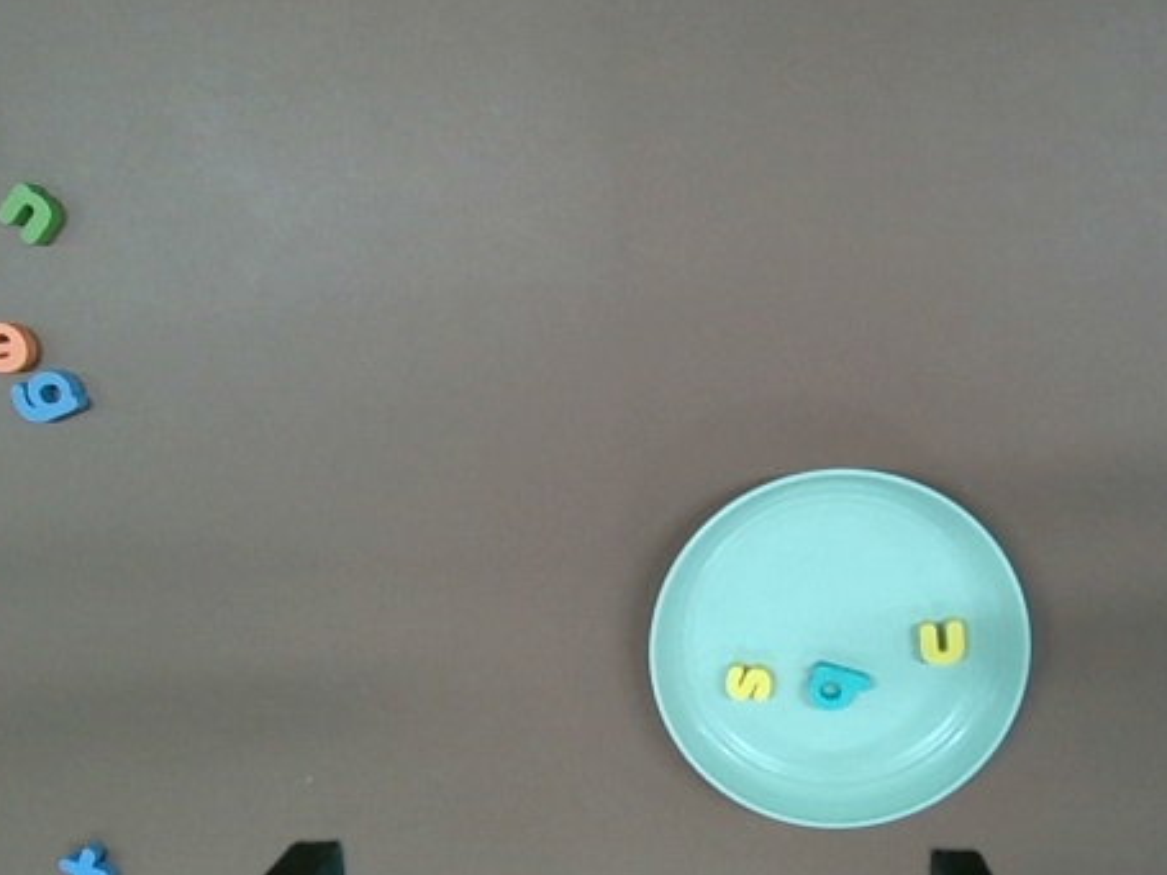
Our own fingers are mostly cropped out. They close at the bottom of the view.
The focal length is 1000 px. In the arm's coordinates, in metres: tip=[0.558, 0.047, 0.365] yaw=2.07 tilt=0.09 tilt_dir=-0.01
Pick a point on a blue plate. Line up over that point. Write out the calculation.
Blue plate: pixel (798, 601)
Where the gripper would land: (713, 489)
Offset right in the image: about 0.045 m
Offset up in the image: about -0.061 m
Image right, in the arm's axes = (cos(yaw), sin(yaw)) = (cos(2.07), sin(2.07)) = (-0.479, 0.878)
Image up, in the arm's axes = (-sin(yaw), cos(yaw)) = (-0.878, -0.479)
Move = offset right * image right + offset up * image up = 0.045 * (-0.479, 0.878) + (-0.061) * (-0.878, -0.479) = (0.032, 0.069) m
Goal = tip + move = (0.558, 0.047) + (0.032, 0.069) = (0.590, 0.116) m
Distance to move = sqrt(0.032^2 + 0.069^2) = 0.076 m
Already lined up (within 0.02 m)? 0.076 >= 0.02, so no
